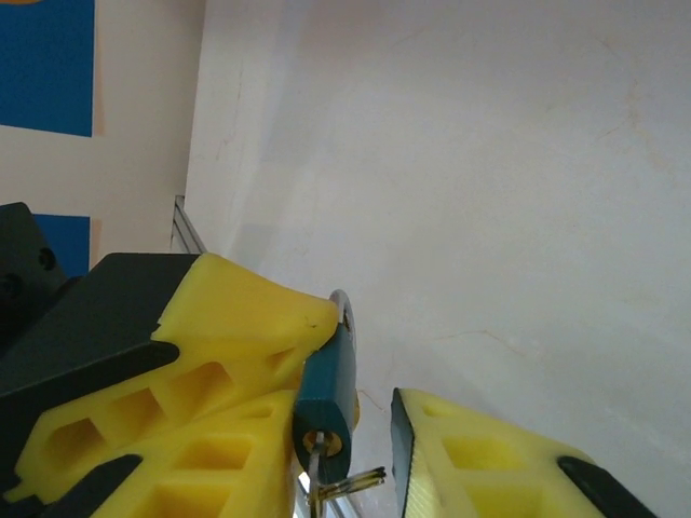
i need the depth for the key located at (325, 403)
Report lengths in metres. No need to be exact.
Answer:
0.08 metres
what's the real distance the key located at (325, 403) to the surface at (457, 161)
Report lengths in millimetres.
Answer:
138 millimetres
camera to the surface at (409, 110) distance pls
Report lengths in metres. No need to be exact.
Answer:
0.21 metres
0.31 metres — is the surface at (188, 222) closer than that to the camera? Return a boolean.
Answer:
false
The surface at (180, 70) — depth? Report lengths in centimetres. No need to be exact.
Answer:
62 centimetres
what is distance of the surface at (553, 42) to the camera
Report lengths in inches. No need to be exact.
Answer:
6 inches
